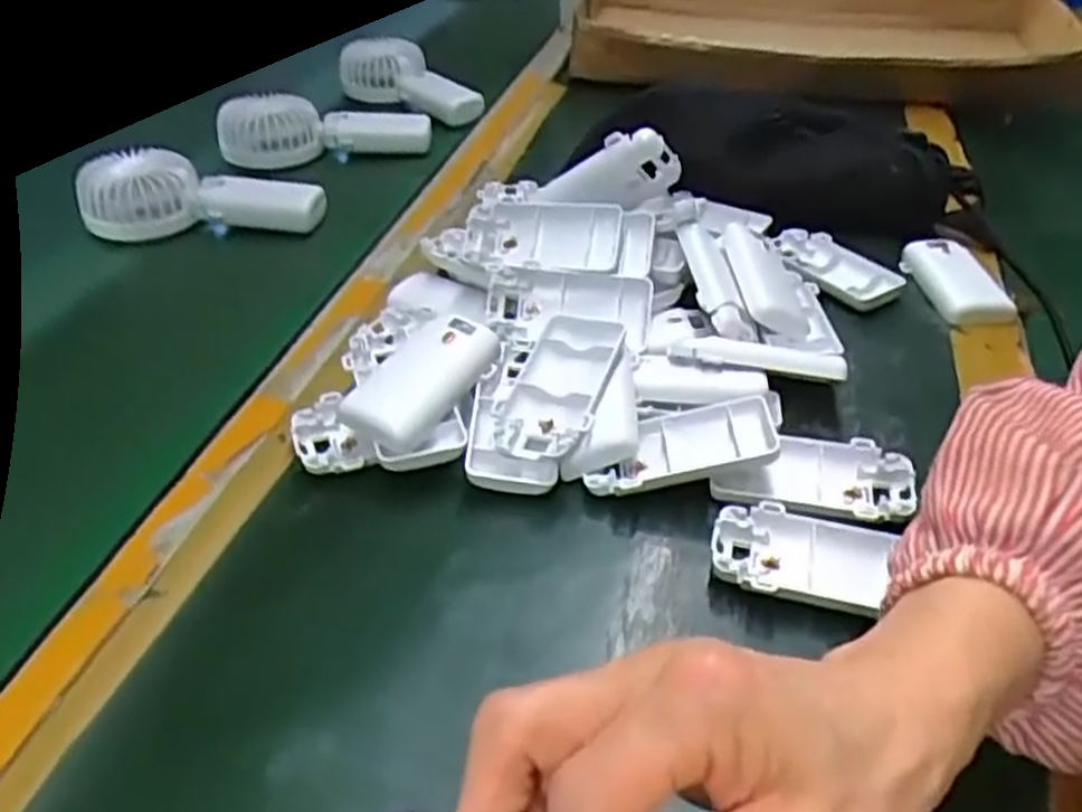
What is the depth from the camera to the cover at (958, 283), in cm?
57.6
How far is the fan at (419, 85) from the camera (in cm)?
89.9
